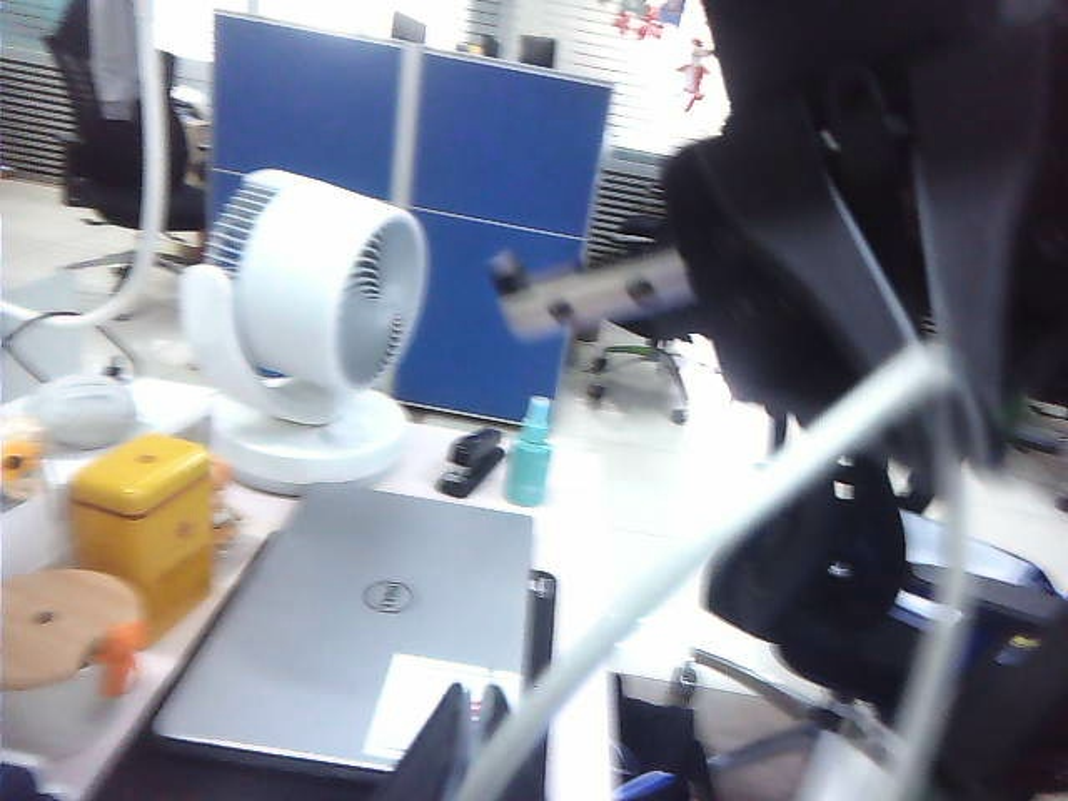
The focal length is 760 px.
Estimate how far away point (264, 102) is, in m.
2.52
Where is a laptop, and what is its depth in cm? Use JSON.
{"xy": [384, 599], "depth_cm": 61.2}
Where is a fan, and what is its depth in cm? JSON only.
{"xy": [302, 304], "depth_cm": 68.9}
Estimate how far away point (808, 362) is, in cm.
15.6
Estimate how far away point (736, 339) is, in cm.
16.3
